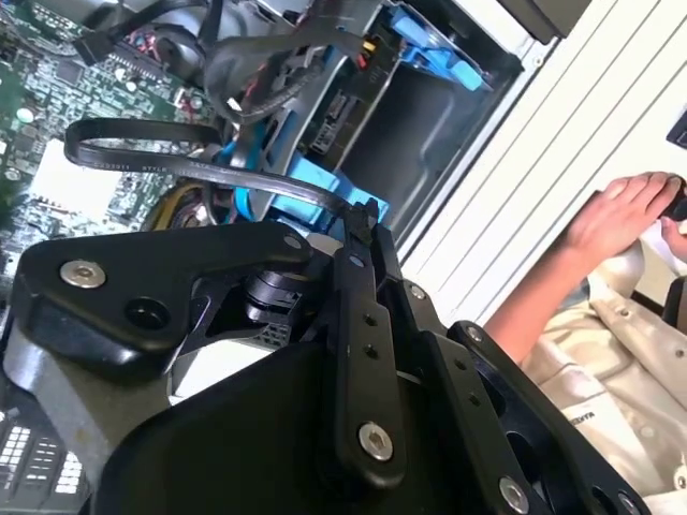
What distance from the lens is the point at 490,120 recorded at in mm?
193

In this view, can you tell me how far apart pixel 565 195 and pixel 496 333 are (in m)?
0.24

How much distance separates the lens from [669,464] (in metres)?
0.51

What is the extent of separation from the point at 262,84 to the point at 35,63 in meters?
0.15

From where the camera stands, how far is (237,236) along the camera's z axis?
10.2 cm

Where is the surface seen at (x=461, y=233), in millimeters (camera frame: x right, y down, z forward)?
(122, -24, 435)

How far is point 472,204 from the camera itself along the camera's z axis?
0.42 m

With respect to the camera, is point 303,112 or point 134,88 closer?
point 303,112

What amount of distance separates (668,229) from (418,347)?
68.1 cm

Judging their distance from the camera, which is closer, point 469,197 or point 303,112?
point 303,112

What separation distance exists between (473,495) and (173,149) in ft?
0.95

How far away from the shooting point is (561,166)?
16.92 inches

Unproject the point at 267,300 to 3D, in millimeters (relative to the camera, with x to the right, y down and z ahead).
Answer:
(-19, 11, 106)

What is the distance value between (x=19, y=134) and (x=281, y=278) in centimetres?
26.1

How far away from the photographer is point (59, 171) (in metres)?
0.28

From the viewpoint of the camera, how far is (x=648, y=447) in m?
0.53

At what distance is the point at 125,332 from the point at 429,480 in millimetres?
54

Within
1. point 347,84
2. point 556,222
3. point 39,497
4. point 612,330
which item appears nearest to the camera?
point 347,84

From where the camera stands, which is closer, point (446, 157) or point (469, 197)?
point (446, 157)

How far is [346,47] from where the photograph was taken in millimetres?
168

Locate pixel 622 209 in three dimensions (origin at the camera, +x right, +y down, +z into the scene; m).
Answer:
(0.404, -0.068, 0.608)

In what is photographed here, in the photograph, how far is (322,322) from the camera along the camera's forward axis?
3.80 inches

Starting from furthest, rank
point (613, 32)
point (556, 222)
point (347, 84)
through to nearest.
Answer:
point (556, 222), point (613, 32), point (347, 84)
